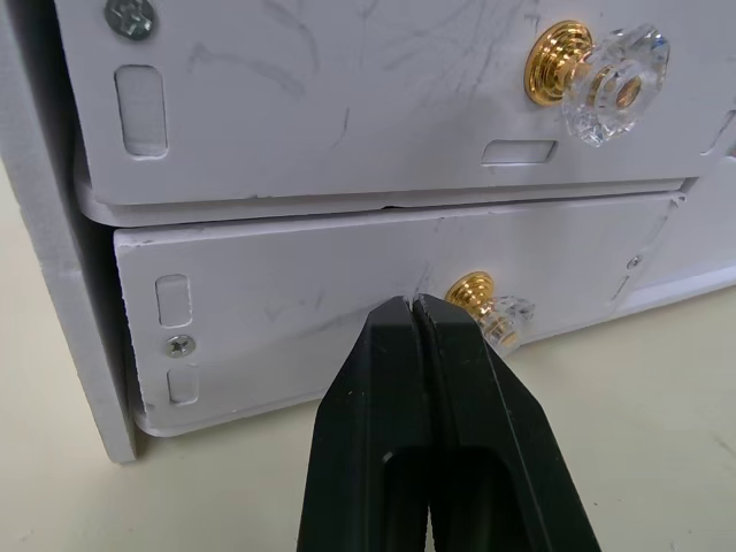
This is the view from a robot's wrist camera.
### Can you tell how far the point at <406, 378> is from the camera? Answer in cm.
6.6 cm

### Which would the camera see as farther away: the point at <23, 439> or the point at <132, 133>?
The point at <23, 439>

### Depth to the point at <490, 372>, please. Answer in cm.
6.7 cm

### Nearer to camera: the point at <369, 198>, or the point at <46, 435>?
The point at <369, 198>

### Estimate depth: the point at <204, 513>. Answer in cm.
9.6 cm

